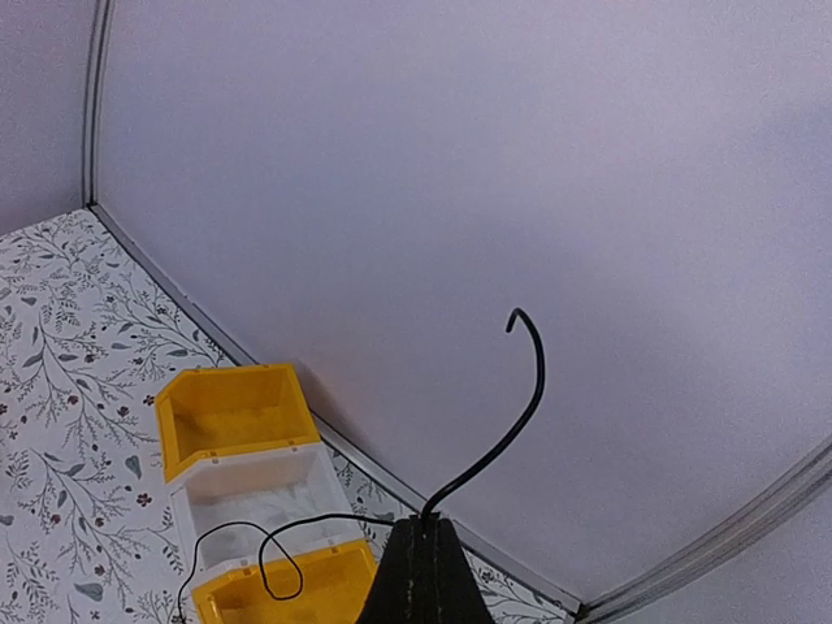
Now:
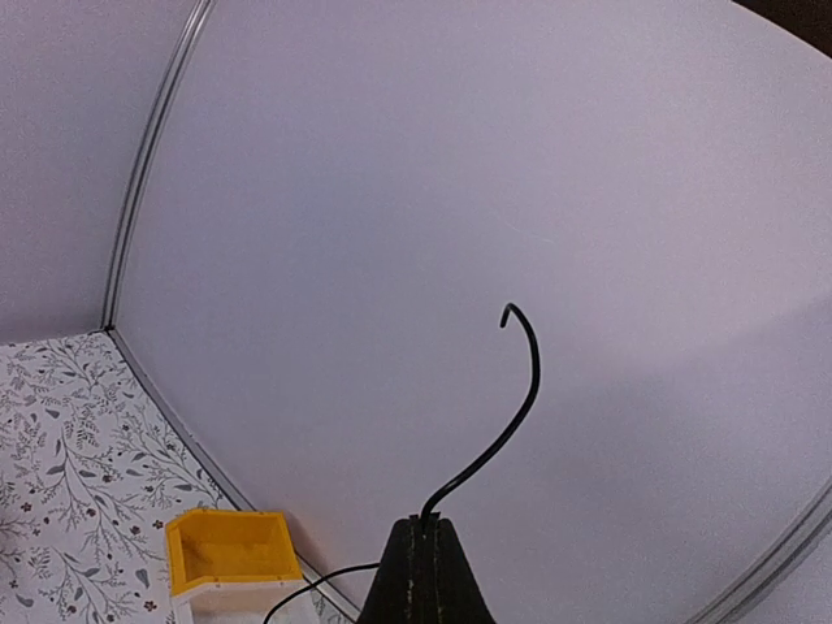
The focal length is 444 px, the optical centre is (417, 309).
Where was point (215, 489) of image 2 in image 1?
[214, 350]
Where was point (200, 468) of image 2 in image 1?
[197, 329]
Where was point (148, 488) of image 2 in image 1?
[137, 360]
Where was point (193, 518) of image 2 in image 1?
[184, 382]
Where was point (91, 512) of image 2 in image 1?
[73, 400]
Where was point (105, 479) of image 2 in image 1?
[88, 358]
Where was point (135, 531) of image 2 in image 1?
[123, 412]
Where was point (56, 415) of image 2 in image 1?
[33, 301]
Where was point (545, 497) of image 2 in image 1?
[623, 299]
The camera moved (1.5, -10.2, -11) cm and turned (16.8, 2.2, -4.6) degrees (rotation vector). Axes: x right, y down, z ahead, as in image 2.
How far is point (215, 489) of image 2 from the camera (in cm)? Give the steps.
In image 1: (214, 350)
Lens distortion: too large to triangulate
Estimated depth: about 66.3 cm
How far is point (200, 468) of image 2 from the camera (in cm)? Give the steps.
In image 1: (197, 329)
Lens distortion: too large to triangulate
Estimated depth: about 68.5 cm
